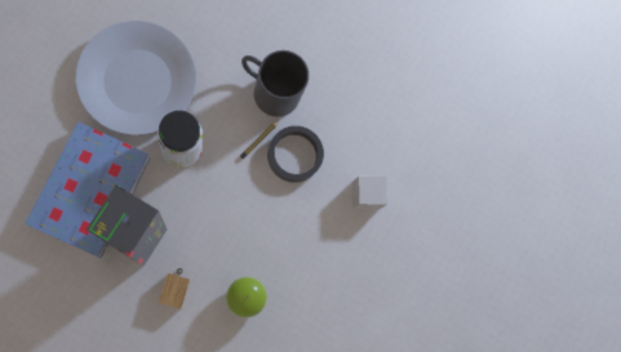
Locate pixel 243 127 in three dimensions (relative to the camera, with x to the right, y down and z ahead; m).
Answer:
(-0.120, -0.086, 1.088)

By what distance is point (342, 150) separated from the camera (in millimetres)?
1110

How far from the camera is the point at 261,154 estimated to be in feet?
3.554

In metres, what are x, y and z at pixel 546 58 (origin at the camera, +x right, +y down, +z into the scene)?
(0.439, -0.218, 1.217)

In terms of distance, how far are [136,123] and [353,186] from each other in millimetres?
392

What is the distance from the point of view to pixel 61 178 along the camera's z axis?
984 millimetres

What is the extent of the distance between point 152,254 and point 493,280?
59.7 centimetres

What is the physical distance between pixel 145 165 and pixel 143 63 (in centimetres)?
18.5

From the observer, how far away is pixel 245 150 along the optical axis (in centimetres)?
107.3

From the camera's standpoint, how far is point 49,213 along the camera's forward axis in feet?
3.178

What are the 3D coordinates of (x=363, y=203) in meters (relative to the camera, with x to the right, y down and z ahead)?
(0.088, 0.046, 1.045)

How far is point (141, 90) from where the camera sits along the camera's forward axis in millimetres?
1066

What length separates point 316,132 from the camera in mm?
1109

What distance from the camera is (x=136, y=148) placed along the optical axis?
1016 millimetres

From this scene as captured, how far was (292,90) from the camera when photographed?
3.654 feet
